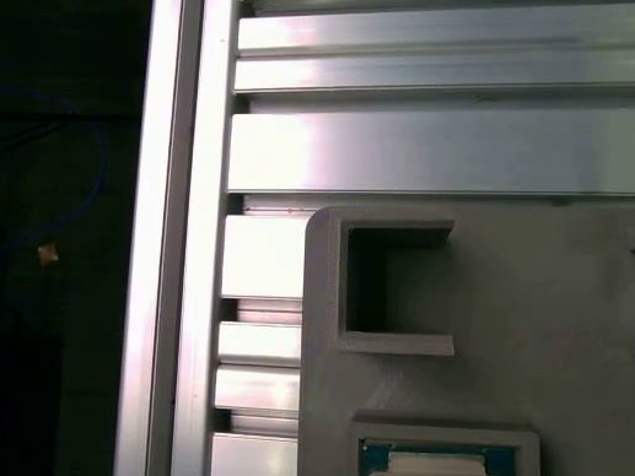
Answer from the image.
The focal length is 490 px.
Estimate the camera's range to the square open pocket at (385, 282). Give it in cm. about 16.3 cm
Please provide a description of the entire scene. A grey fixture with raised features rests on a bed of shiny, slotted metal profiles. Part of a green board with a pale component is visible in a recessed frame at the bottom edge. To the left, beyond the metal frame, lies a dark area with a thin blue cable and a small orange-brown scrap.
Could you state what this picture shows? The picture shows a grey fixture with a three-sided raised holder and a framed green board, set on a surface of silvery metal profiles beside a dark area.
